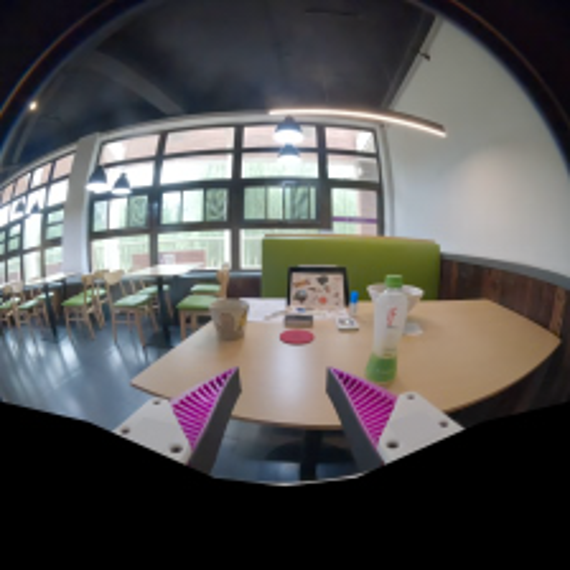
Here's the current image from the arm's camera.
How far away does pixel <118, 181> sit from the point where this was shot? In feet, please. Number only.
6.6
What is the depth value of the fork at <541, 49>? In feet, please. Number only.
fork not visible
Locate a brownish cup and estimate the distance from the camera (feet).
<232, 319>, 1.7 ft
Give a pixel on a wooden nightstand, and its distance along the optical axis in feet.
not in view
